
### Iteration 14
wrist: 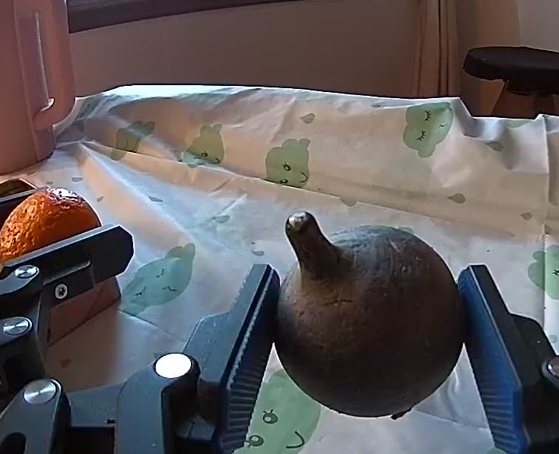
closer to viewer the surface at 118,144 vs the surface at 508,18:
the surface at 118,144
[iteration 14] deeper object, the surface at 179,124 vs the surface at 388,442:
the surface at 179,124
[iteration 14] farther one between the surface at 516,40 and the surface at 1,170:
the surface at 516,40

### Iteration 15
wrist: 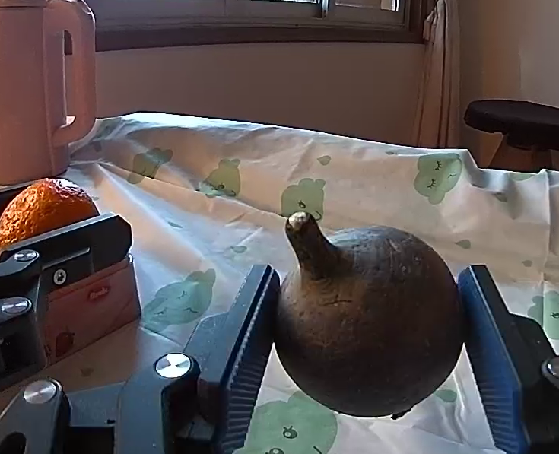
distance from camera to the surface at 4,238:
0.15 metres
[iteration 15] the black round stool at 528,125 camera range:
1.74 metres
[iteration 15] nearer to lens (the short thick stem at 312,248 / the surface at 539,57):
the short thick stem at 312,248
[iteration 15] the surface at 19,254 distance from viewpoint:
0.13 metres
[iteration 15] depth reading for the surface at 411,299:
0.10 metres
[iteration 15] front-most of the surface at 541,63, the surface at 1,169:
the surface at 1,169
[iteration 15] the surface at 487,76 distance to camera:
2.32 metres
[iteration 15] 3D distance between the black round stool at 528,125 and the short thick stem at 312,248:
1.99 metres
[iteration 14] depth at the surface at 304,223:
0.10 metres
